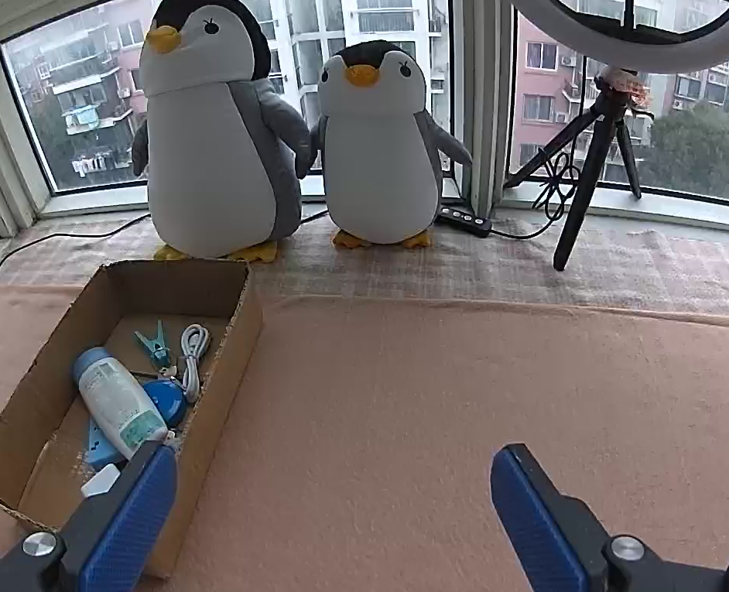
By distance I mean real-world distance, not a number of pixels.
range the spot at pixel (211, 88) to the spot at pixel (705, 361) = 529 mm
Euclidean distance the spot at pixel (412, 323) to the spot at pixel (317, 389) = 101 mm
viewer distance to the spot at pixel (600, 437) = 313 mm
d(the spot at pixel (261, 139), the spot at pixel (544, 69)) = 317 mm
